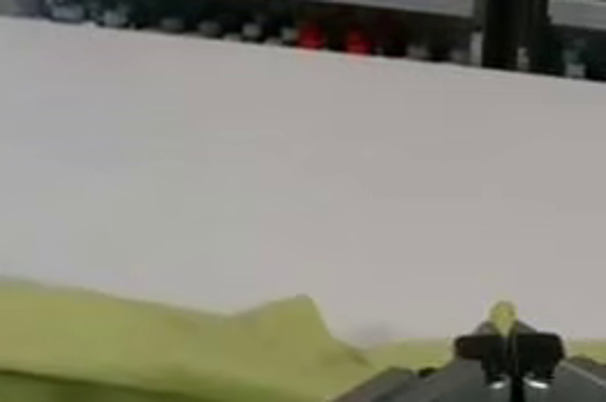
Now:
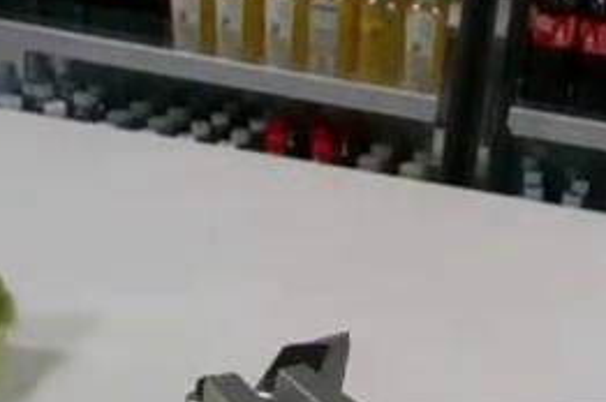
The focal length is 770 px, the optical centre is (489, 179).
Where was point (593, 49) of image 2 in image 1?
out of view
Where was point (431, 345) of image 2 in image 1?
[489, 227]
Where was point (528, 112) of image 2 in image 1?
out of view
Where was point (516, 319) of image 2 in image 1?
[577, 198]
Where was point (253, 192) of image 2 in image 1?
[291, 87]
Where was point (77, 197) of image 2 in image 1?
[111, 100]
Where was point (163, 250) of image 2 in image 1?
[203, 147]
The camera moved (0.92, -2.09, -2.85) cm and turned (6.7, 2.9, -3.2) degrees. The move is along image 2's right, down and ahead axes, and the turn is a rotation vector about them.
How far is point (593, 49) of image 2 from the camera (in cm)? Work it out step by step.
Same point in image 1: out of view, so can't triangulate
Depth by eye ≈ 109.6 cm
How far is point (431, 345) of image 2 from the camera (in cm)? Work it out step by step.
Same point in image 1: (489, 227)
Lens distortion: small
Corrected for the turn = (489, 227) rotated by (-6.7, -2.9, 3.2) degrees = (444, 317)
Shift in y = 317 − 345 = -28 px
Pixels from centre = 317 − 179 = 138 px
Depth = (focal length × move down − pixels from centre × move ahead) ÷ shift = (770 × (-2.09) − 138 × (-2.85)) ÷ (-28) = (-1609.3 − (-393.3)) ÷ (-28) = -1216 ÷ (-28) = 43.4 cm
